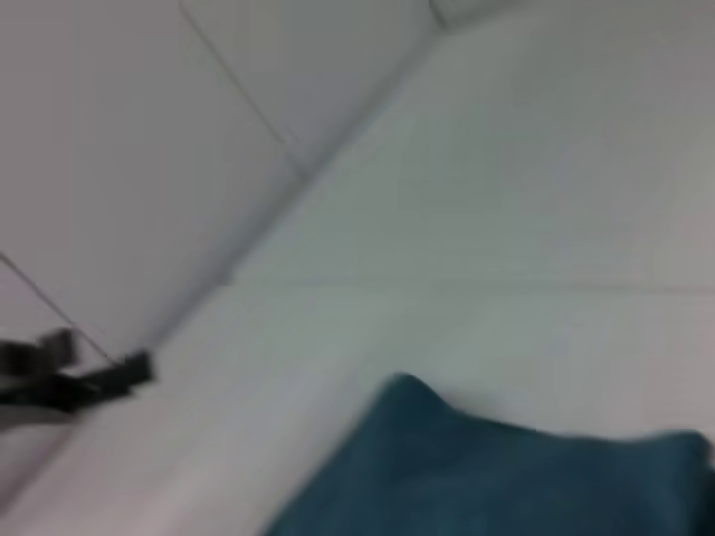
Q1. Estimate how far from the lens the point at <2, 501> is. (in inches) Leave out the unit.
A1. 30.2

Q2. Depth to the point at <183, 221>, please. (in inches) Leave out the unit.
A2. 35.3

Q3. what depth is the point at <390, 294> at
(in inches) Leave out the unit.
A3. 24.5

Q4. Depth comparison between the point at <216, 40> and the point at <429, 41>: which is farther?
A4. point at <429, 41>

